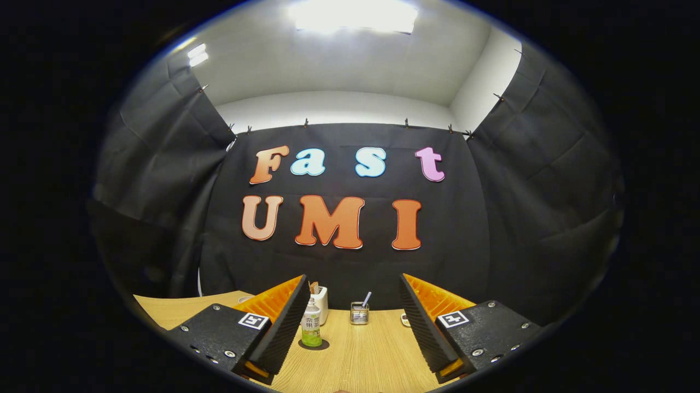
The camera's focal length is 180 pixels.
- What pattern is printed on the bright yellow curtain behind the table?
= The curtain behind the table is black rather than bright yellow.
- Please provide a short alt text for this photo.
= Fisheye view of a gripper over a wooden table
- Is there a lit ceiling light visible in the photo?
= Yes, there is.
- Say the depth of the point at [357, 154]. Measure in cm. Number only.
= 113.9
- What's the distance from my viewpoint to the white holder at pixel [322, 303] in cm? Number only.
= 60.4
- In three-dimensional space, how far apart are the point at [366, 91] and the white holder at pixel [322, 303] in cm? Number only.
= 312.4
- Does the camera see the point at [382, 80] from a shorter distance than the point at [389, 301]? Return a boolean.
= False
